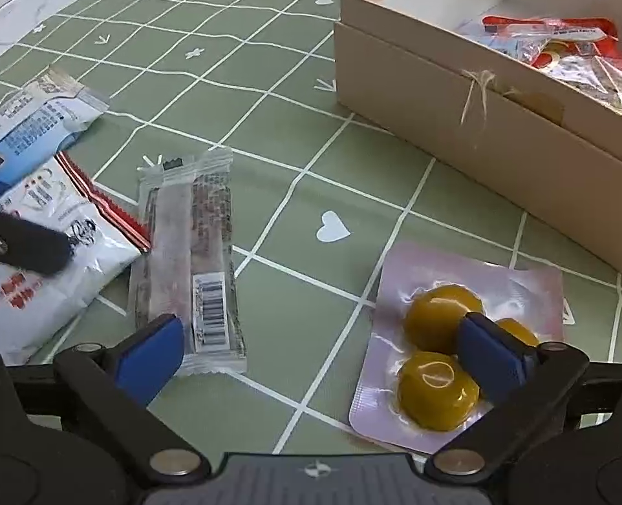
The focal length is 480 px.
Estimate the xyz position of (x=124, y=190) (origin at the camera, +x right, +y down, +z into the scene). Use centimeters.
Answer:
(-9.0, -2.9, 22.0)

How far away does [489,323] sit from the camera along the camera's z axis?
0.13m

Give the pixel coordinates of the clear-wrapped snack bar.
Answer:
[192, 248]

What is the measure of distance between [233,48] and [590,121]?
22.8 cm

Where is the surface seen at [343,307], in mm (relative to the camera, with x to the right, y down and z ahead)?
(12, 20, 176)

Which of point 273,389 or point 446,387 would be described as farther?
point 273,389

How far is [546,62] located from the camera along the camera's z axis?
0.715 ft

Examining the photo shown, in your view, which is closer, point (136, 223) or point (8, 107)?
point (136, 223)

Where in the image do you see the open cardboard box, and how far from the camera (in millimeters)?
(525,152), 172 millimeters

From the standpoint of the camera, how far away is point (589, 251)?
176 mm

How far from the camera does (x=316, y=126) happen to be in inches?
9.35

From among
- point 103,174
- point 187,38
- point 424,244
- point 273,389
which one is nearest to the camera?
point 273,389

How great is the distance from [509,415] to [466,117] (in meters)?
0.14

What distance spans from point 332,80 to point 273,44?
0.200 feet

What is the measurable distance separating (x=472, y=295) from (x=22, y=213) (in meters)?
0.19

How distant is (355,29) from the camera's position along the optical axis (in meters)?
0.20

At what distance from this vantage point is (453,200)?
0.20m

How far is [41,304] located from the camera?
170 mm

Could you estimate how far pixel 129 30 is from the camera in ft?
1.08
